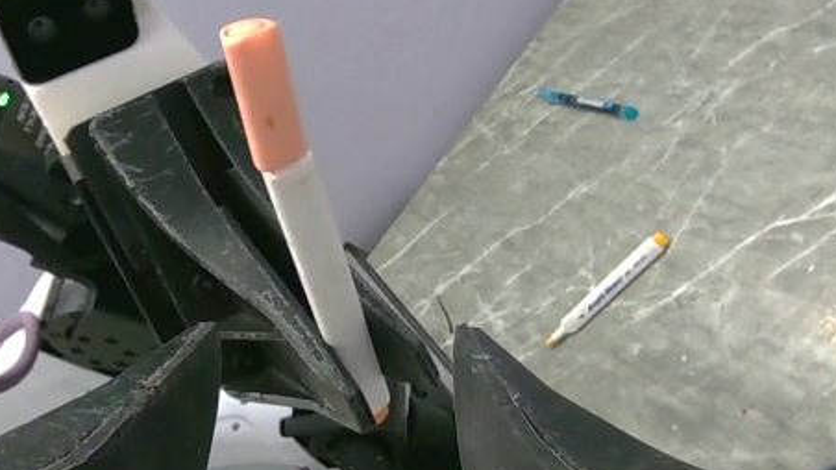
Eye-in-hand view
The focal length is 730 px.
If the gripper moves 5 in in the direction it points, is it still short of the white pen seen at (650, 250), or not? yes
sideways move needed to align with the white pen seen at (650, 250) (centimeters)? Estimate: 20.6 cm right.
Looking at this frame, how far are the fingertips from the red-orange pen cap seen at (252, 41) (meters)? The gap is 0.063 m.
